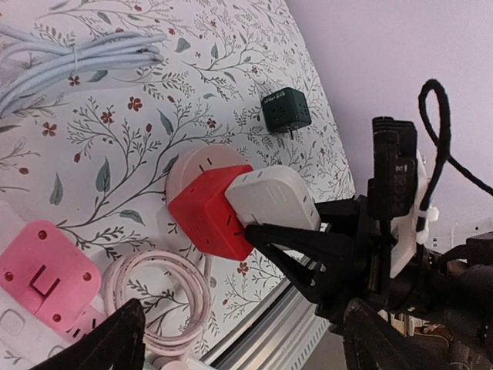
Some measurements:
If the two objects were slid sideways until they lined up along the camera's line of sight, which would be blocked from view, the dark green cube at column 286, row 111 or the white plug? the dark green cube
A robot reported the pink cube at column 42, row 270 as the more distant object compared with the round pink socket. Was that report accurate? no
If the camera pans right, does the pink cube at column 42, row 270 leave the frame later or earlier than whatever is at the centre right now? earlier
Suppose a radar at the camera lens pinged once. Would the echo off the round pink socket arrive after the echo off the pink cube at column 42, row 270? yes
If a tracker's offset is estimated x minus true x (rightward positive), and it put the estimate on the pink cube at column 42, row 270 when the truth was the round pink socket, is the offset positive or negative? negative
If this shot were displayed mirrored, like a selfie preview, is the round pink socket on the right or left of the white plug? right
